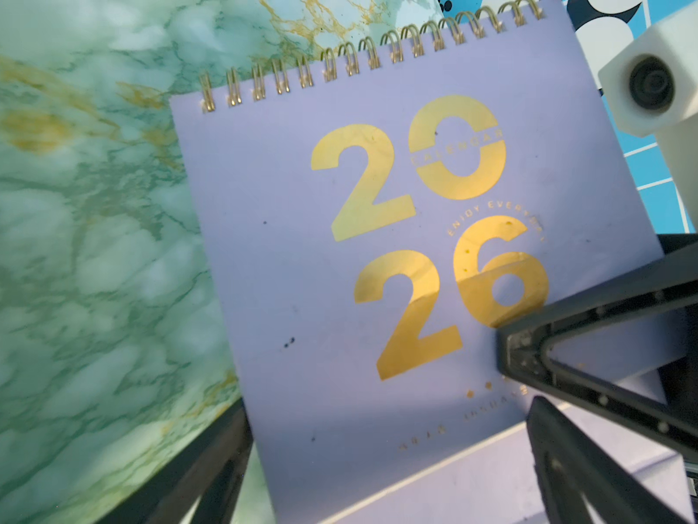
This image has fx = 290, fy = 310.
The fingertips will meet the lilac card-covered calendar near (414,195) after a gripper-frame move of 10 mm to the right, 57 mm up and 36 mm forward.
